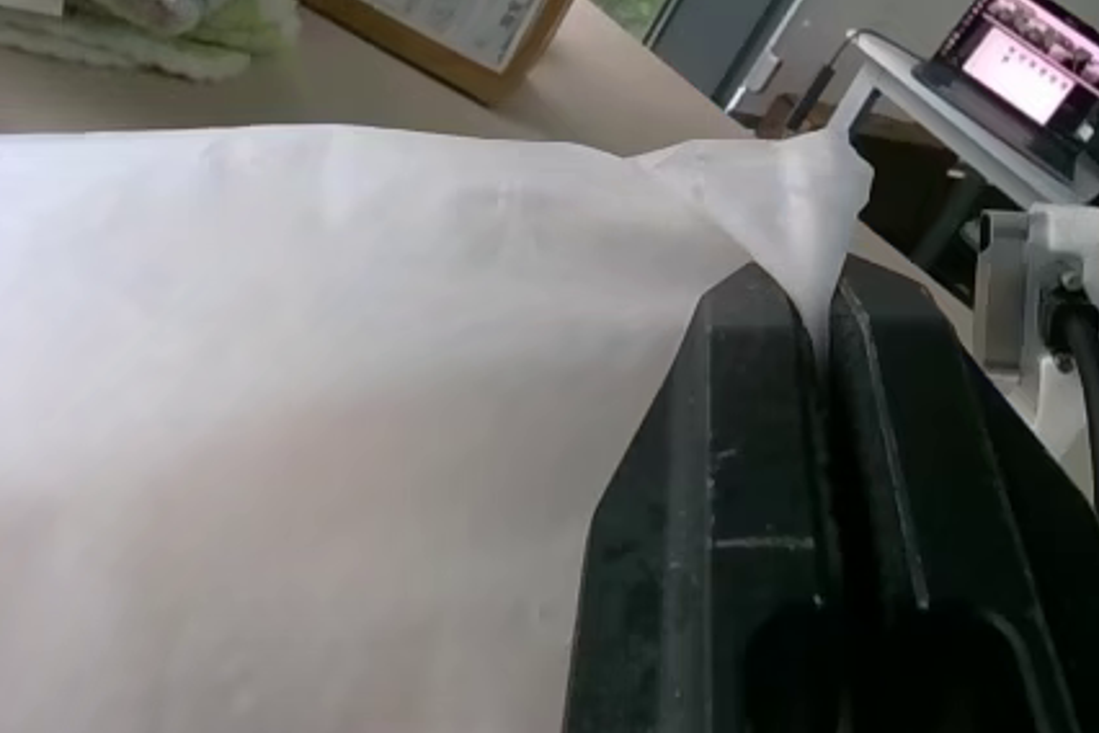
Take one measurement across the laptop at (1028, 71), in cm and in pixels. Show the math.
Actual size ≈ 17.8 cm
Edge pixels: (958, 24), (1097, 118)
Apparent size = √((1097 - 958)² + (118 - 24)²) = 168 px
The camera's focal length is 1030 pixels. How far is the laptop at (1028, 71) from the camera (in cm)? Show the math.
Distance = focal length · actual size / apparent size = 1030 · 17.8 / 168 = 109.1 cm
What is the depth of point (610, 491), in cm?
6.8
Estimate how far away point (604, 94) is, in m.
0.621
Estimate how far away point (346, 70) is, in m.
0.478
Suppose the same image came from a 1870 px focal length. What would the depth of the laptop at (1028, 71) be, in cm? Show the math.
Distance = focal length · actual size / apparent size = 1870 · 17.8 / 168 = 198.1 cm
